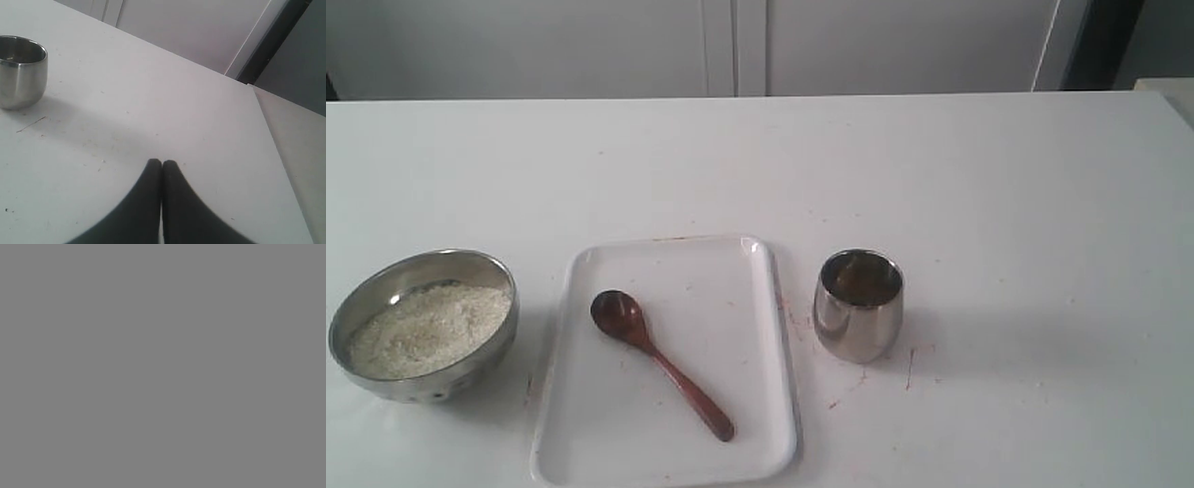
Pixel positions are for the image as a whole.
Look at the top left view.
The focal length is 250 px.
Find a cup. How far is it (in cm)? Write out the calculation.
Pixel: (20, 71)
Opposite edges: (23, 37), (23, 107)
Size in the image = 107 - 37 = 70 px
True size ~ 9.2 cm
Distance = focal length * true size / size in the image = 250 * 9.2 / 70 = 32.9 cm
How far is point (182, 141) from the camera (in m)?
0.43
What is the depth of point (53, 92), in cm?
41.0
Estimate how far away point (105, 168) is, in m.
0.33
